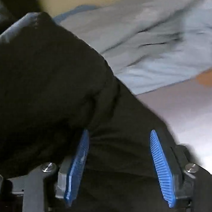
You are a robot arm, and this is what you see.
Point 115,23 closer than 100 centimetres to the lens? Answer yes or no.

Yes

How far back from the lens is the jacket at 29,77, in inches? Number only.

3.5

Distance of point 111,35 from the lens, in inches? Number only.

25.5

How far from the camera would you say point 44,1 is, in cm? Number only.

98.4

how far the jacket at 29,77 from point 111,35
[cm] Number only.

61.1

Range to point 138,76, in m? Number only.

0.544

